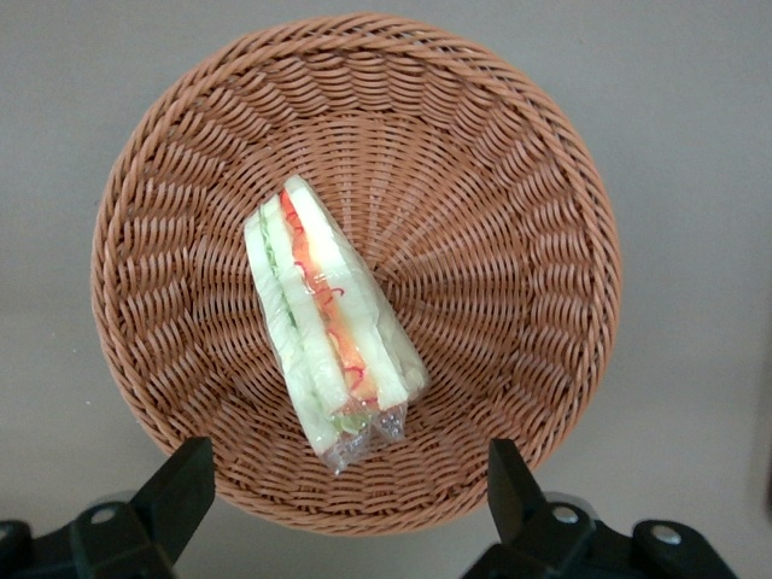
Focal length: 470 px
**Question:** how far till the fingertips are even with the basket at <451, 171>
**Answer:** Approx. 138 mm.

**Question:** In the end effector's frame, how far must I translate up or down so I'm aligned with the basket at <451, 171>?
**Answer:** Up by 106 mm.

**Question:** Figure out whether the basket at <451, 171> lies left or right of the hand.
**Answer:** right

